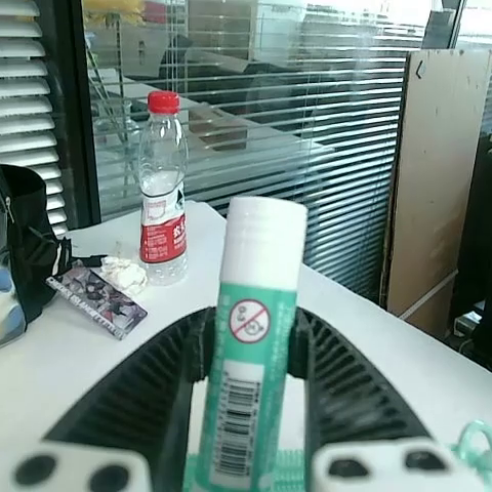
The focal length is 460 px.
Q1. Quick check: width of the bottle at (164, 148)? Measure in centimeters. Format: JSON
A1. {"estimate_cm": 5.0}

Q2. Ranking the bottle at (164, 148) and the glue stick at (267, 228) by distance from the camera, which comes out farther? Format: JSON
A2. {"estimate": "bottle"}

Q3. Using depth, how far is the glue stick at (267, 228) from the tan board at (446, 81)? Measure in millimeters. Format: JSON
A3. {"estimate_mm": 1088}

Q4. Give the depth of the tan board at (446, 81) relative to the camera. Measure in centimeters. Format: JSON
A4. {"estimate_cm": 106.2}

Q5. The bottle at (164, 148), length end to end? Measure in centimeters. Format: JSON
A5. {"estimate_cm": 21.9}

